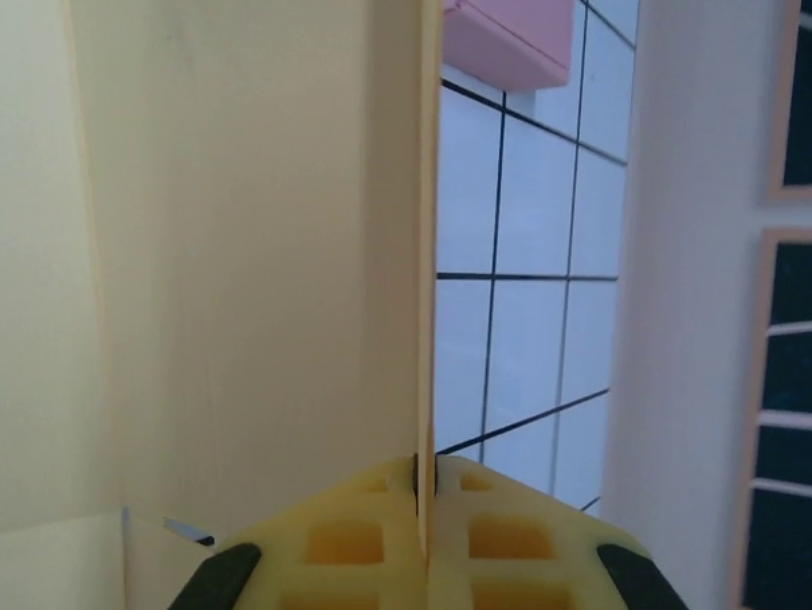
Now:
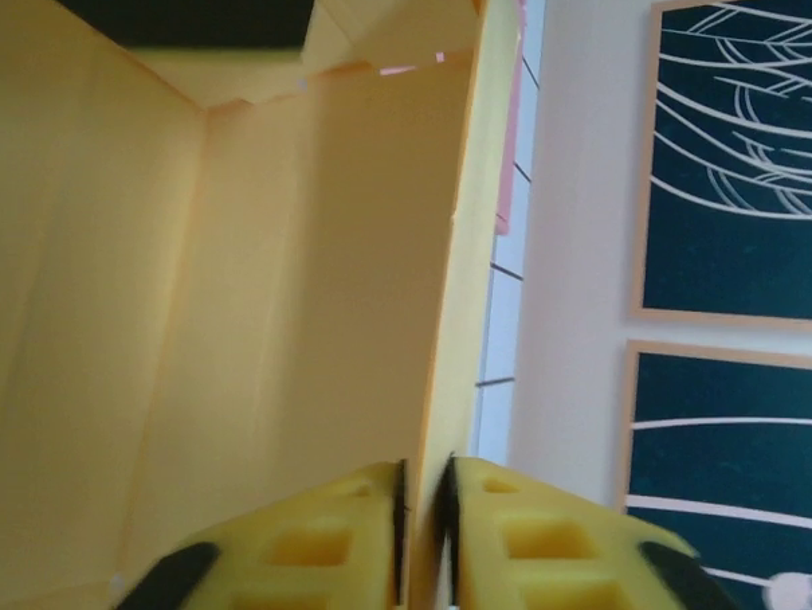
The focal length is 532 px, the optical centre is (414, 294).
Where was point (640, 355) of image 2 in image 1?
[779, 247]
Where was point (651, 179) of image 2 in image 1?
[800, 23]
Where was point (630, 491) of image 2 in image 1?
[763, 407]
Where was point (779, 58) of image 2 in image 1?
out of view
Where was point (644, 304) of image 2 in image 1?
[786, 183]
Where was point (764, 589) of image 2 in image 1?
out of view
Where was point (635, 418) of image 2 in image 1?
[772, 322]
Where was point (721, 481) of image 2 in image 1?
out of view
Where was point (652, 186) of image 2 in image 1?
[802, 30]
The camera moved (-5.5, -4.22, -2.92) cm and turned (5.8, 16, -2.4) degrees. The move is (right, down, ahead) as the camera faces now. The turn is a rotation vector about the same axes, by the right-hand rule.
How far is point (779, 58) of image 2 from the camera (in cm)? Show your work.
In image 1: out of view, so can't triangulate
Depth ~ 49.3 cm
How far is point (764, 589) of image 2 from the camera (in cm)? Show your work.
In image 1: out of view, so can't triangulate
Depth ~ 45.9 cm
